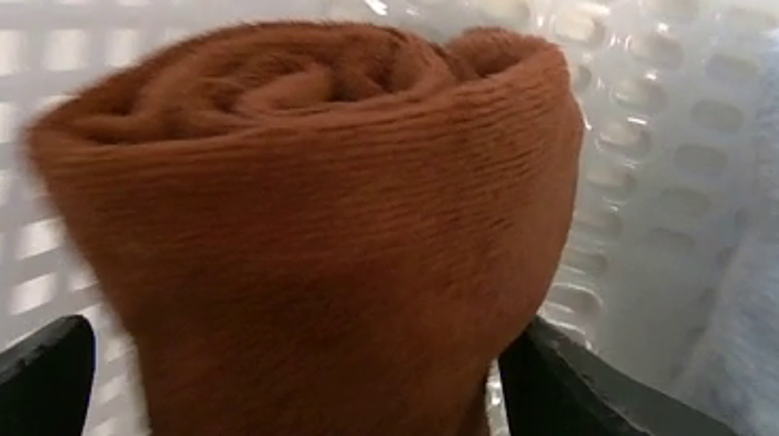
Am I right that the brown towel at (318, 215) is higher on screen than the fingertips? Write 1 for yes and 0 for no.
1

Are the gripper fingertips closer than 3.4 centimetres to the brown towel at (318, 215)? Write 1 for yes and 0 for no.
0

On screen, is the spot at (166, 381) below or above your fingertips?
below

